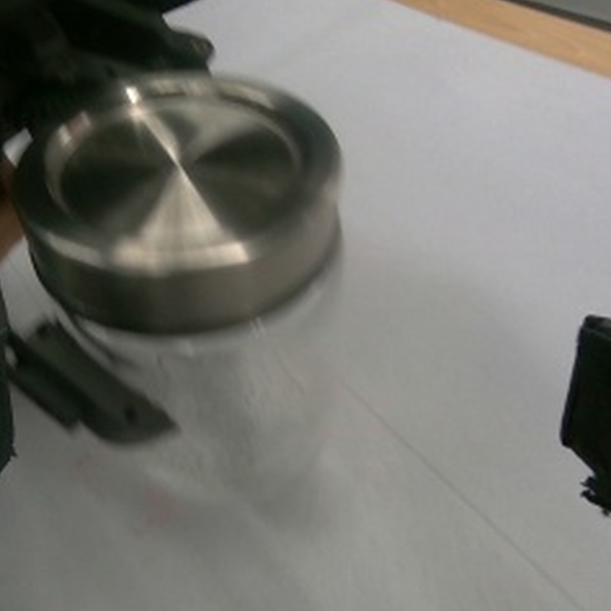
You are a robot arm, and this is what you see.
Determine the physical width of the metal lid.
6.4 centimetres
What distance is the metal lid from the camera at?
11.2 centimetres
